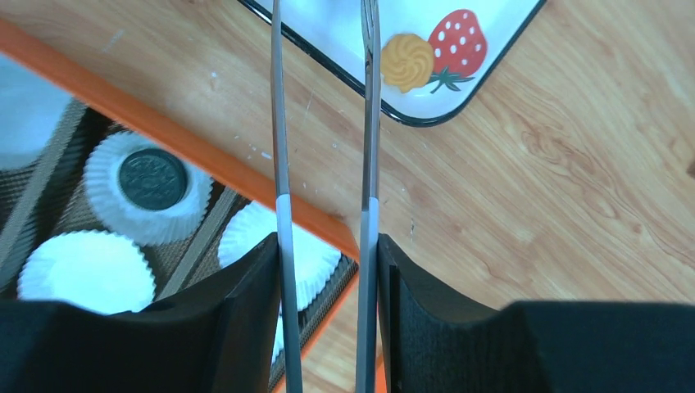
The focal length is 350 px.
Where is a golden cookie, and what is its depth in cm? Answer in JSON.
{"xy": [406, 52], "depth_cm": 25.4}
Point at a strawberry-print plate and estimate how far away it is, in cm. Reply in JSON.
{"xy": [438, 65], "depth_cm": 27.1}
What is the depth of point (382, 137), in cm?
28.5
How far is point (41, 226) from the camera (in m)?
0.253
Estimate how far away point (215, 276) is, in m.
0.096
